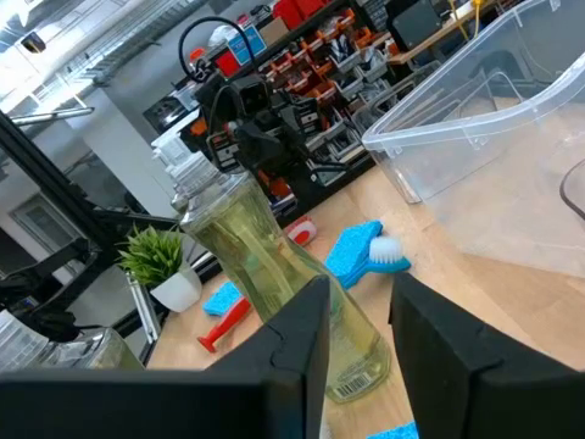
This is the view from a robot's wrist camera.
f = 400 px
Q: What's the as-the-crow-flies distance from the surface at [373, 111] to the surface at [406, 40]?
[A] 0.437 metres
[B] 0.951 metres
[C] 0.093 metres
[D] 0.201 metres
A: A
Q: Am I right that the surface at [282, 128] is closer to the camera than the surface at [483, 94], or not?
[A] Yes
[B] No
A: B
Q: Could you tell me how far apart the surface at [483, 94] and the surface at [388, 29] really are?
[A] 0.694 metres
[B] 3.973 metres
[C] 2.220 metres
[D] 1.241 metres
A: C
